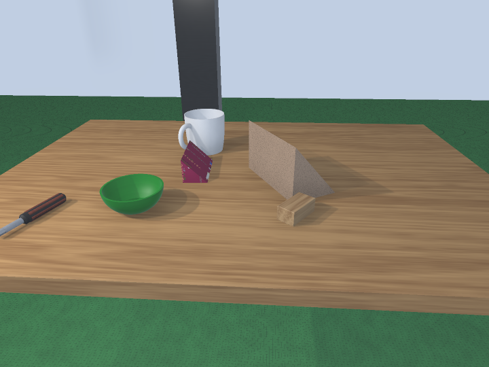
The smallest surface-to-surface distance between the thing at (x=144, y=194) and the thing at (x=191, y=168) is 5.8 cm.
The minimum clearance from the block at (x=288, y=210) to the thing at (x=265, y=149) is 0.7 cm.
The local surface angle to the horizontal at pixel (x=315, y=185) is 90 degrees.
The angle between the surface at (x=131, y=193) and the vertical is 45 degrees.
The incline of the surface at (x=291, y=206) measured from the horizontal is 0 degrees.
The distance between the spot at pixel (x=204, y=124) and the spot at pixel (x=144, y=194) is 20.9 cm.
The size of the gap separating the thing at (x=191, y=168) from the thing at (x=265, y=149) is 7.5 cm.
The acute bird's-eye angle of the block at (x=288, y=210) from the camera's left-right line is 49 degrees.
